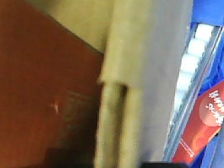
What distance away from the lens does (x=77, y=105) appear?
15.2 centimetres

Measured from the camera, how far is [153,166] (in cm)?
10.4

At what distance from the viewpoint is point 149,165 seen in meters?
0.104

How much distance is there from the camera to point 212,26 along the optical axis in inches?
24.88

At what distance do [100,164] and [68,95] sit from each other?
0.060m

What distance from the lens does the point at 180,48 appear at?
0.565 feet

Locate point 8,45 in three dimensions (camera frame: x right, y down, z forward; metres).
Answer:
(-0.026, -0.010, 0.107)

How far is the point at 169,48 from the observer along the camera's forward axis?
130mm

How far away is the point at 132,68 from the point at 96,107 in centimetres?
9.8

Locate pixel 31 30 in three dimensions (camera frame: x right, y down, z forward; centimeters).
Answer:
(-2.2, -1.5, 11.6)

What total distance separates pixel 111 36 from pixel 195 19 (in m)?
0.556

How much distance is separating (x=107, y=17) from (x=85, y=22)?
16mm

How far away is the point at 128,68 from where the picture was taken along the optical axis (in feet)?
0.260

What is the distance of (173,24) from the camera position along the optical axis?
0.129 metres

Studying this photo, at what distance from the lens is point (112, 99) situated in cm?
8.1

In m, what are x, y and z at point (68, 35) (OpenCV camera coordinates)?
(-0.015, -0.016, 0.140)

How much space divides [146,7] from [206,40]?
1.857 ft
